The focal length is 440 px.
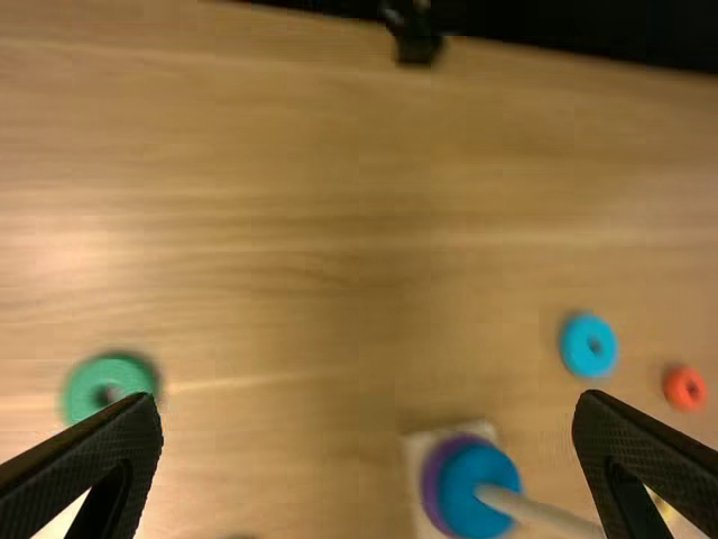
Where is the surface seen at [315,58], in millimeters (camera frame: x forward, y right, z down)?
(429, -46, -205)

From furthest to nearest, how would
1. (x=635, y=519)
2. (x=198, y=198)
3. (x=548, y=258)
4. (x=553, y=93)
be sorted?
1. (x=553, y=93)
2. (x=548, y=258)
3. (x=198, y=198)
4. (x=635, y=519)

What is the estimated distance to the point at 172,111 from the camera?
372 mm

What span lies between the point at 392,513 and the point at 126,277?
0.280 metres

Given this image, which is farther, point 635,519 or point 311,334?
point 311,334

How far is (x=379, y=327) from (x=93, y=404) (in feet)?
0.722

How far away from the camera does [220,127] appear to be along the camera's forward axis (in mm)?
383

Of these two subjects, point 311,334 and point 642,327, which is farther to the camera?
point 642,327

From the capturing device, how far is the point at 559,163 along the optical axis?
1.631ft

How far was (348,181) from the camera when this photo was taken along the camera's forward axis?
0.409 meters

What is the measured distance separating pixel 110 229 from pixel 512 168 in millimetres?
390

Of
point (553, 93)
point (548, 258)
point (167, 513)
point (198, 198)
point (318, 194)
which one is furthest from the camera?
point (553, 93)

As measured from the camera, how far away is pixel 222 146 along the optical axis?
1.244 ft

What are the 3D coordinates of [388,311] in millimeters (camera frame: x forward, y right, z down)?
(391, 23, 39)

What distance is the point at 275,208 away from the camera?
0.381m

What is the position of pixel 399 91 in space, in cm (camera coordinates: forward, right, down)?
(45.1, 3.8, -18.1)

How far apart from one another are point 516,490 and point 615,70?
1.754 feet

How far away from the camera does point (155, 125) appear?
0.366 meters

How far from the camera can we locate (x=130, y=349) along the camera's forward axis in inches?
12.67

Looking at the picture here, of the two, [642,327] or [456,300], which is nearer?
[456,300]

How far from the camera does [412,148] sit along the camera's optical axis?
0.439m

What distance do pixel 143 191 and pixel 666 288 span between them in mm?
559

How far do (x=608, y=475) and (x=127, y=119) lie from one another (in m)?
0.403
